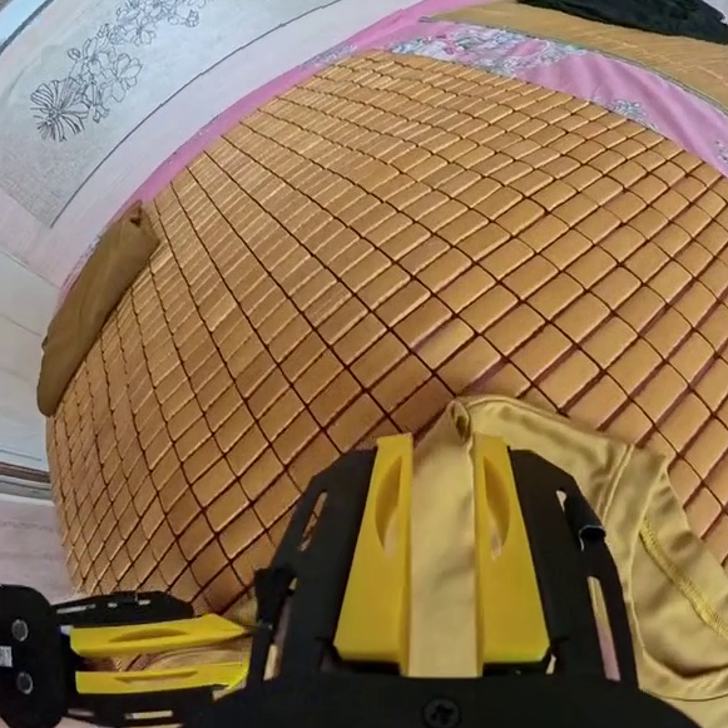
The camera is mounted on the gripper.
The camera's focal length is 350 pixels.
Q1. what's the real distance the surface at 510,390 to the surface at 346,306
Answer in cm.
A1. 13.9

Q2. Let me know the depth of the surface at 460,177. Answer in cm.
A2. 29.3

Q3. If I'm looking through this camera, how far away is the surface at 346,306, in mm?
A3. 272

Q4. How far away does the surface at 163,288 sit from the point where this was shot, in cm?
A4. 40.5

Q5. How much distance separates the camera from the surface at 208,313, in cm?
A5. 34.3

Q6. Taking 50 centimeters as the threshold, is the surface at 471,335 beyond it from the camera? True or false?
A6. false

